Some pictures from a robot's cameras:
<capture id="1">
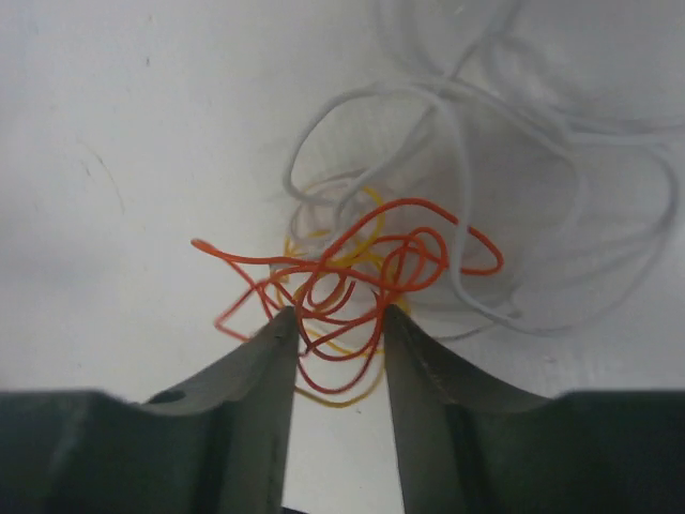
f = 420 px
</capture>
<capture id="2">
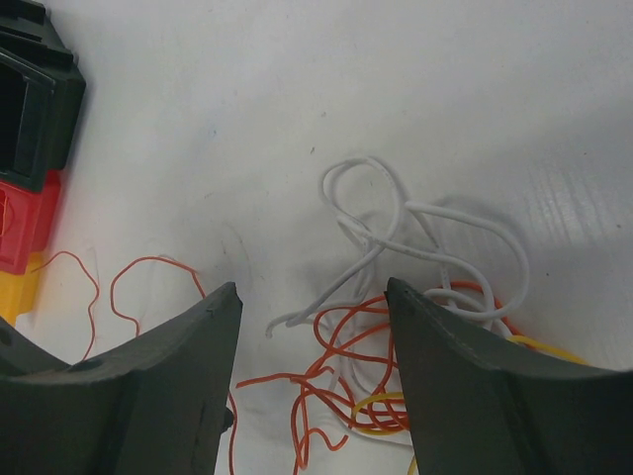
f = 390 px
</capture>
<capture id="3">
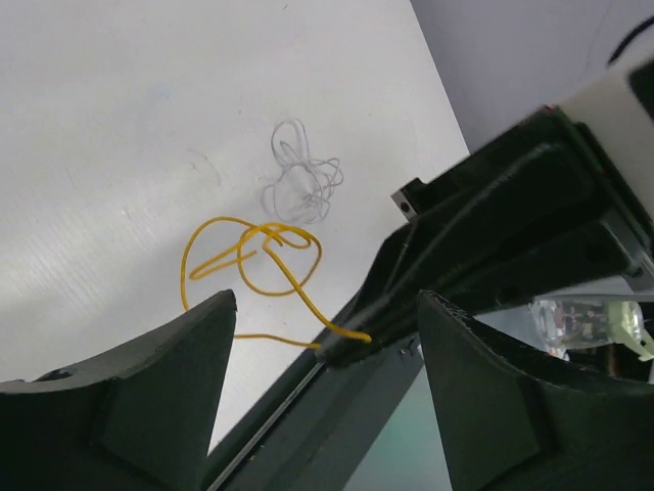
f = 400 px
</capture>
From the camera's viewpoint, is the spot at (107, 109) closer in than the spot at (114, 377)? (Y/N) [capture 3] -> N
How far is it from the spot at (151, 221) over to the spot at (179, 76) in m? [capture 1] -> roughly 0.081m
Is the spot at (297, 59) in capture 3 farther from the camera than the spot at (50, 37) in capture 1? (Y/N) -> Y
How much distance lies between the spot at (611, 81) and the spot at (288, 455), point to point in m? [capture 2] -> roughly 0.207m
